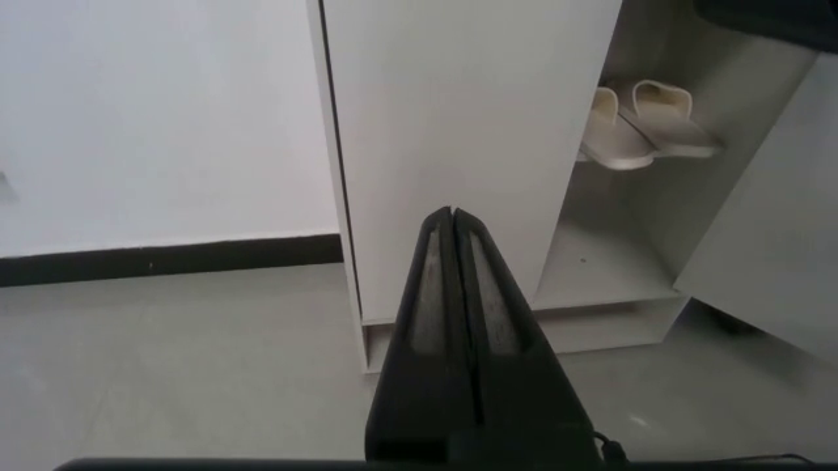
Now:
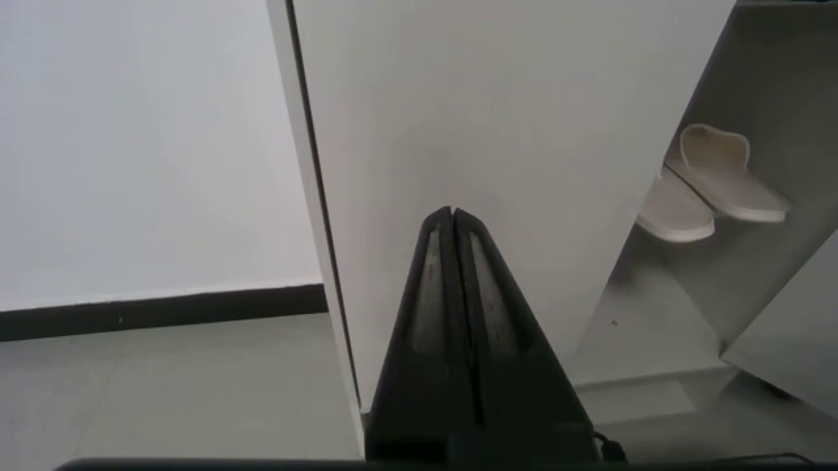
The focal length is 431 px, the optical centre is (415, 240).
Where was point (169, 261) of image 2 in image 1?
[196, 209]
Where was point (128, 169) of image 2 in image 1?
[167, 122]
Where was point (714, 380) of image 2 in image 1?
[667, 308]
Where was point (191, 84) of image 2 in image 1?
[224, 46]
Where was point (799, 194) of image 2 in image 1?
[727, 137]
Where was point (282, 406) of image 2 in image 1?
[294, 335]
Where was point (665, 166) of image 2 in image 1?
[620, 117]
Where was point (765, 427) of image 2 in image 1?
[715, 353]
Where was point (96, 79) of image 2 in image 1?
[145, 41]
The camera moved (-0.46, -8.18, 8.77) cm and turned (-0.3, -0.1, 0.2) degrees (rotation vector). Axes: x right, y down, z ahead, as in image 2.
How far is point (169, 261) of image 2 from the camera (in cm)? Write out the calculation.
Same point in image 1: (196, 209)
Lens distortion: small
Without the rotation = (196, 209) rotated by (0.3, 0.1, -0.2) degrees = (197, 208)
Disparity in y = 208 - 261 = -53 px
Pixels from centre = 208 - 240 = -32 px
Depth = (focal length * move down - pixels from centre * move ahead) / disparity = (431 * (-8.18) - (-32) * 8.77) / (-53) = (-3525.58 - (-280.64)) / (-53) = -3244.94 / (-53) = 61.2 cm
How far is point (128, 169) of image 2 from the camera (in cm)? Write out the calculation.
Same point in image 1: (167, 122)
Lens distortion: small
Without the rotation = (167, 122) rotated by (0.3, 0.1, -0.2) degrees = (167, 121)
Disparity in y = 121 - 169 = -48 px
Pixels from centre = 121 - 240 = -119 px
Depth = (focal length * move down - pixels from centre * move ahead) / disparity = (431 * (-8.18) - (-119) * 8.77) / (-48) = (-3525.58 - (-1043.63)) / (-48) = -2481.95 / (-48) = 51.7 cm
